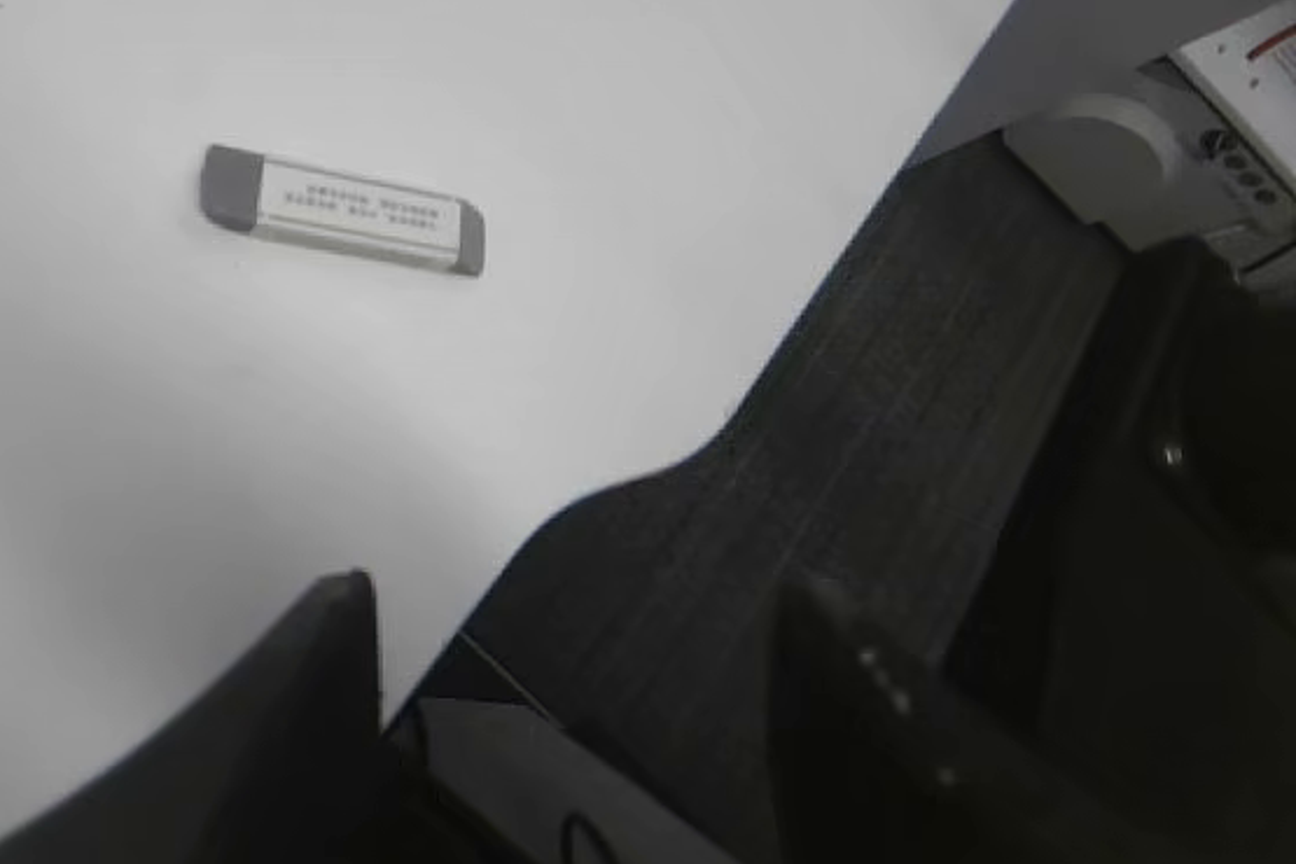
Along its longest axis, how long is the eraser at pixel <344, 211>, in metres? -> I'd say 0.064 metres.
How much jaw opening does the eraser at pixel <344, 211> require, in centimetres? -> Around 1.7 centimetres, I'd say.
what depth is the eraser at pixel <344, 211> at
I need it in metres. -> 0.245 metres.
